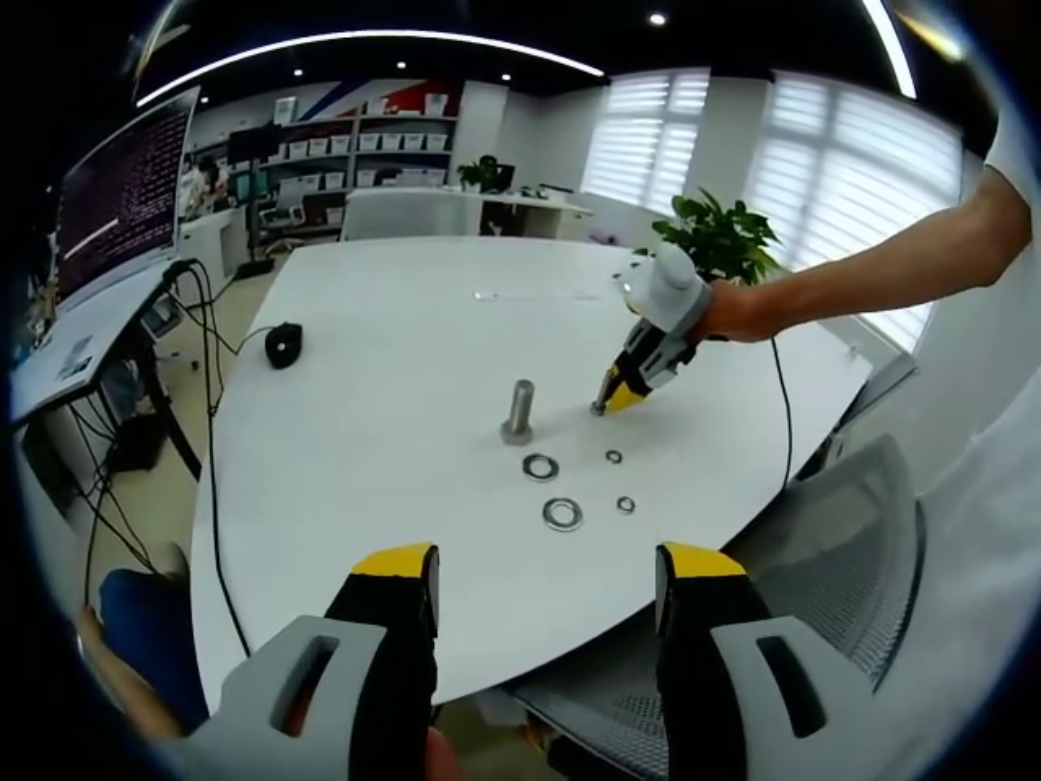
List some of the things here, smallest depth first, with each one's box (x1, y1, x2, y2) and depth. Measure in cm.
small metal nut: [522, 454, 560, 483], 33.8 cm
large silver bolt: [501, 379, 535, 446], 35.4 cm
black computer mouse: [265, 322, 303, 369], 37.5 cm
green potted plant: [652, 189, 779, 285], 86.0 cm
white storage bin: [309, 138, 330, 156], 264.9 cm
white storage bin: [330, 135, 350, 155], 277.0 cm
white storage bin: [358, 133, 381, 151], 295.2 cm
white storage bin: [403, 133, 425, 151], 322.8 cm
white storage bin: [426, 133, 447, 151], 334.6 cm

